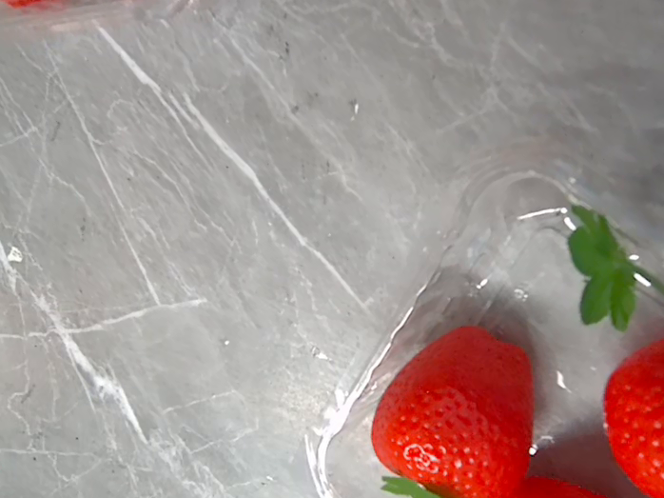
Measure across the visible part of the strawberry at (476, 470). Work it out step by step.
Actual size ≈ 3.3 cm
Opposite edges: (391, 470), (525, 470)
Size in pixels = 525 − 391 = 134 px
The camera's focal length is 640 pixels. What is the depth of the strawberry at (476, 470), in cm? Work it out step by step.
Distance = focal length × actual size / size in pixels = 640 × 3.3 / 134 = 15.8 cm
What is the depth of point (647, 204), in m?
0.154
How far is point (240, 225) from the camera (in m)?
0.203
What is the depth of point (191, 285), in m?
0.217
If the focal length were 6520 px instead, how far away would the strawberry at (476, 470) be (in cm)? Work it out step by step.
Distance = focal length × actual size / size in pixels = 6520 × 3.3 / 134 = 160.6 cm
